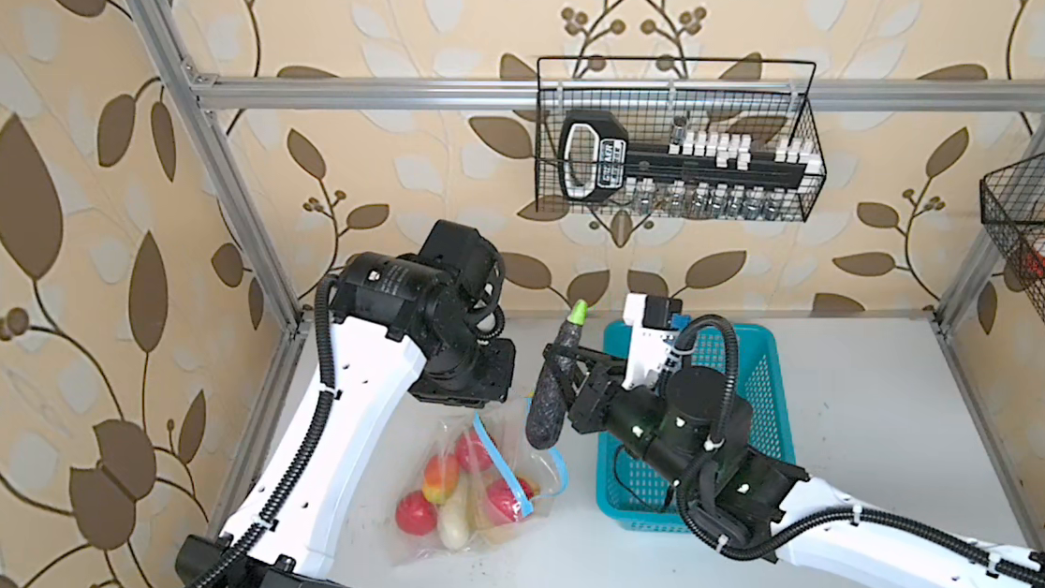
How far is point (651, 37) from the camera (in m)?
0.89
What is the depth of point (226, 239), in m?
1.08
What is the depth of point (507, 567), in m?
0.93
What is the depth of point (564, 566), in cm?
93.1
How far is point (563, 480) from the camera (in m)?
0.84
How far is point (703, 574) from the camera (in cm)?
92.4
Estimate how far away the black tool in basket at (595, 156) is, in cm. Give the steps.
Physical size ≈ 11.6 cm
Edge pixels: (595, 110), (595, 202)
Size in pixels = 202 - 110 = 92 px
Focal length ≈ 690 px
Depth = focal length · physical size / size in pixels = 690 · 11.6 / 92 = 87.0 cm
